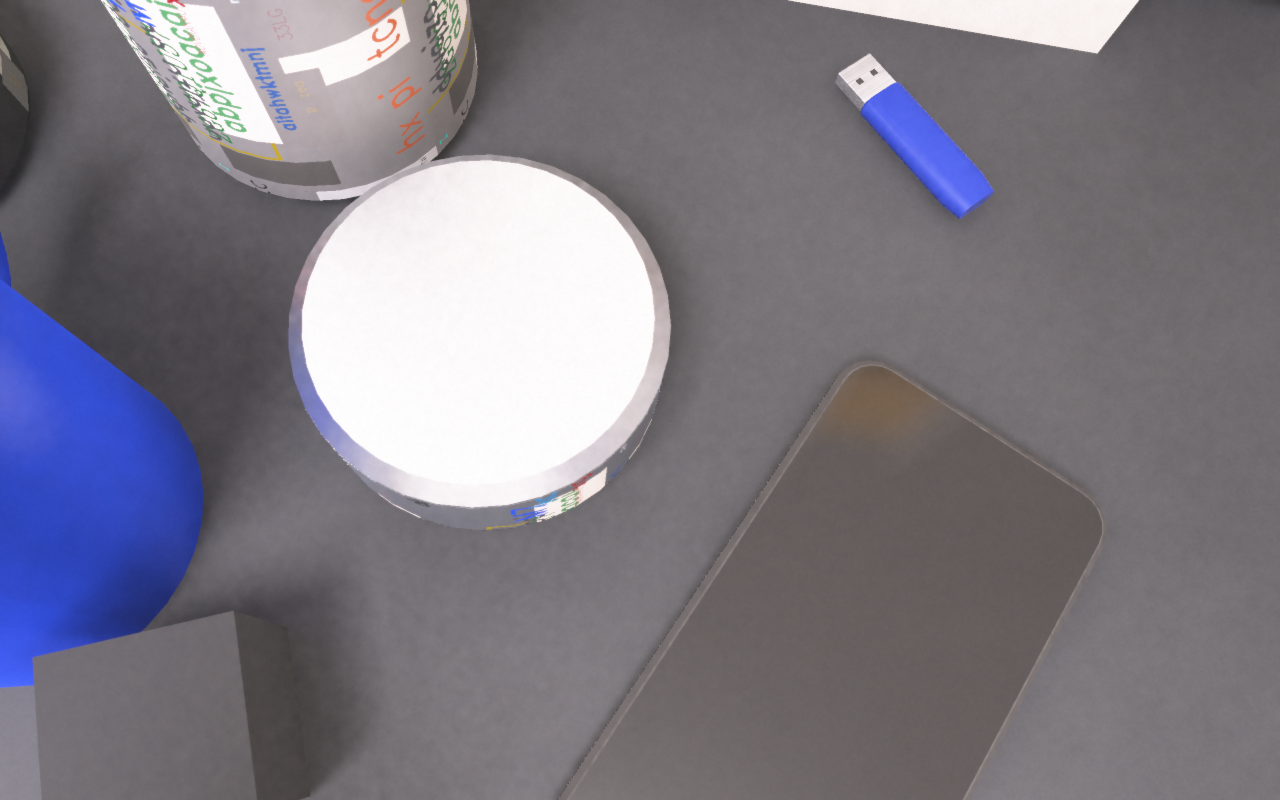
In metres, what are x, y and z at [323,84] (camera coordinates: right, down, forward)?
(-0.068, -0.068, 0.213)

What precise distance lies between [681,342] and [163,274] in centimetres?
13.4

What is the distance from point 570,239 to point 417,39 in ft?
0.182

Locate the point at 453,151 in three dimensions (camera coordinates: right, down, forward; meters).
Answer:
(-0.051, -0.068, 0.270)

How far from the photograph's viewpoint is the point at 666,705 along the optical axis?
0.726 ft

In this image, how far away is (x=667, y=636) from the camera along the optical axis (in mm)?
227

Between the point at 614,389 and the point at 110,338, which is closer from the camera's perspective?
the point at 614,389

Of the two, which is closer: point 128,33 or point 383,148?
point 128,33

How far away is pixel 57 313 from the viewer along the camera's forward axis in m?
0.249

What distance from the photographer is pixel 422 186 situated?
22.7cm

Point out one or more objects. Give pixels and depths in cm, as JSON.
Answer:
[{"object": "can", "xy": [481, 340], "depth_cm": 21.7}]

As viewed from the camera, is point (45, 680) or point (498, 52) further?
point (498, 52)

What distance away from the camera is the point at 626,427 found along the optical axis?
21.5 centimetres

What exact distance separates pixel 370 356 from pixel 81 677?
0.083m

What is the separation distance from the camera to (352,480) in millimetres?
241

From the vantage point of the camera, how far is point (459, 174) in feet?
0.750

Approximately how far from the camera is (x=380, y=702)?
22.6 centimetres

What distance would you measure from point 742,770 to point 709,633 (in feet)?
0.099
